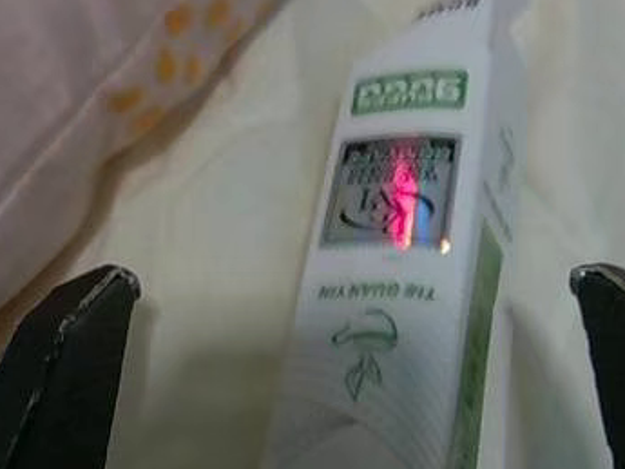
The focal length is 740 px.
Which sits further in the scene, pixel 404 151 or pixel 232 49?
pixel 232 49

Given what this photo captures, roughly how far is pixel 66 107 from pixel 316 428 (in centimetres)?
6.7

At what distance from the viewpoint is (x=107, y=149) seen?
14.5cm

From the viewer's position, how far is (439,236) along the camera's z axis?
0.420 ft

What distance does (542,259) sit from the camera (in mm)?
156

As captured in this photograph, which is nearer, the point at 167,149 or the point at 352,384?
the point at 352,384

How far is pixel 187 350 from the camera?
0.469 feet

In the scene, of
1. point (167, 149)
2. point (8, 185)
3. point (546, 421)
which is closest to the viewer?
point (8, 185)

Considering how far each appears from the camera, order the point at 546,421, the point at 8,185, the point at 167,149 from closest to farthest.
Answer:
the point at 8,185 → the point at 546,421 → the point at 167,149

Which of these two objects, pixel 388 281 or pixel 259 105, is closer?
pixel 388 281

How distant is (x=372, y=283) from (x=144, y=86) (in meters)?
0.060

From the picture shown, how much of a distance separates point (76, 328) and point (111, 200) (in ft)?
0.233

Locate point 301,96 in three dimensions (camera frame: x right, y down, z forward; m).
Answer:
(-0.002, -0.031, 0.172)

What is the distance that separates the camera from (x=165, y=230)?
15.4cm

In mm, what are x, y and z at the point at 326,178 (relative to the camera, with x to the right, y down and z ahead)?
(3, -10, 141)

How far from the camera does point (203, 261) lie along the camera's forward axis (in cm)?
15.2

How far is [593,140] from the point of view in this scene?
0.173 m

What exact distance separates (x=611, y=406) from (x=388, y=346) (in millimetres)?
34

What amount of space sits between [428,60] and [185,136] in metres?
0.055

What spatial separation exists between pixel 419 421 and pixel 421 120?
5.6cm

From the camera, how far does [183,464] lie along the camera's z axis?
0.134 m

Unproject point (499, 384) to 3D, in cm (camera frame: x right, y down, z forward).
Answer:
(3.5, 2.8, 14.1)

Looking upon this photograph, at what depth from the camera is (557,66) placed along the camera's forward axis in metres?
0.184
